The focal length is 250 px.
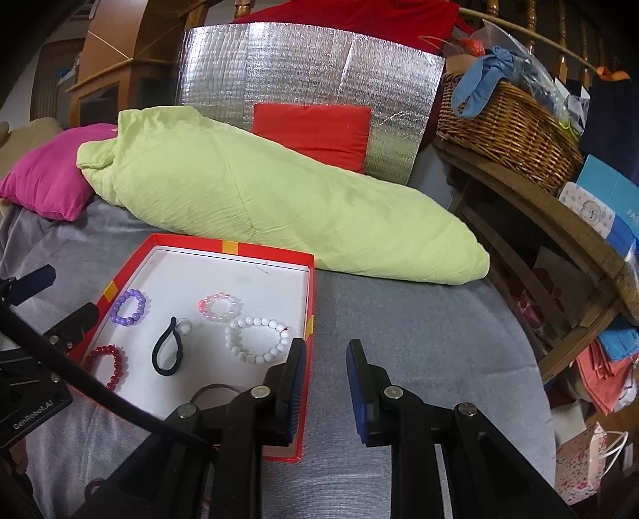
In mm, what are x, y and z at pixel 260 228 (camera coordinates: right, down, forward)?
(-93, -78, 348)

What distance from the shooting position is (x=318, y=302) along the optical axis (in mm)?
323

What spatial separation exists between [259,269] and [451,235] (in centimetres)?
30.9

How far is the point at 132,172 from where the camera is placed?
0.286 meters

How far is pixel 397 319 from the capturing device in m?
0.331

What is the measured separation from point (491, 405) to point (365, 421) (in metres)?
0.293

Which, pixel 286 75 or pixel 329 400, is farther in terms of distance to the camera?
pixel 286 75

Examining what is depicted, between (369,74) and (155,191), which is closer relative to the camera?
(155,191)

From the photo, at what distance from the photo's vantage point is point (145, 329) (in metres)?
0.228

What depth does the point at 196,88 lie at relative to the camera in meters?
0.624

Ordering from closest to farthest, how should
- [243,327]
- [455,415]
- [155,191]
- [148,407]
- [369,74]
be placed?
[455,415] < [148,407] < [243,327] < [155,191] < [369,74]

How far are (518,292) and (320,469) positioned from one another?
32.39 inches

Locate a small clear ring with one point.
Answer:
(185,326)

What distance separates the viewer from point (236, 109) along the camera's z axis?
712 mm

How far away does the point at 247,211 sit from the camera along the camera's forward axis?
335 millimetres

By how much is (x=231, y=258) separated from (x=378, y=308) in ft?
0.744

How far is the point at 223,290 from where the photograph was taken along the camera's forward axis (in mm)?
297

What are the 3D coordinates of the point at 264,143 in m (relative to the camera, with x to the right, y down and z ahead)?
(-0.111, -0.258, 0.396)
